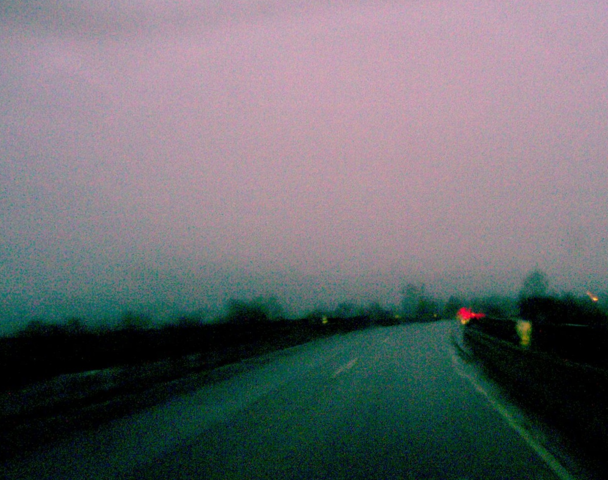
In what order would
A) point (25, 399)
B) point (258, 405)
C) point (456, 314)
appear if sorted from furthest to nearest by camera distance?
1. point (456, 314)
2. point (25, 399)
3. point (258, 405)

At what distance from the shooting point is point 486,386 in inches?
350

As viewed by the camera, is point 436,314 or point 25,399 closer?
point 25,399

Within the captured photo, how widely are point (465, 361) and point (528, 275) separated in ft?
15.6

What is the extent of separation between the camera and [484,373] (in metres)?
10.6

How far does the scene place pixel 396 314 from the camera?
54.7 metres

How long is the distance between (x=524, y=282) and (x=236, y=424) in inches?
268

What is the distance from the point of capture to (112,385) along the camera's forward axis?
10203 millimetres

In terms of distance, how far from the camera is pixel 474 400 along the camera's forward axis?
7.43m

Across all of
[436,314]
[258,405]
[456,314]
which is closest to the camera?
[258,405]

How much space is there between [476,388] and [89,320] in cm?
790

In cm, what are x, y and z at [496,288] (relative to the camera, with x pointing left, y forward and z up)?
(-428, 1004, -102)

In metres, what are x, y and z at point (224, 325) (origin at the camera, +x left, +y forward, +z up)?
(3.08, 19.56, -3.40)

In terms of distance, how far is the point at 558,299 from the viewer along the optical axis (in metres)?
9.48

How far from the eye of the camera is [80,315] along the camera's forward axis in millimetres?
10306

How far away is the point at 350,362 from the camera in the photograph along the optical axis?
13762 mm

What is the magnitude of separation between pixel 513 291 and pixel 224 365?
8.13m

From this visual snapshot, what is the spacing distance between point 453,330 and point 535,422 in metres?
18.8

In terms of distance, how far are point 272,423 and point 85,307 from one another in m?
5.61

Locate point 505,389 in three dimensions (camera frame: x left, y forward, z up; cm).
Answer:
(-380, 826, -274)

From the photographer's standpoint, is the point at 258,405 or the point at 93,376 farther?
the point at 93,376

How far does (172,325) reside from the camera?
15656 millimetres
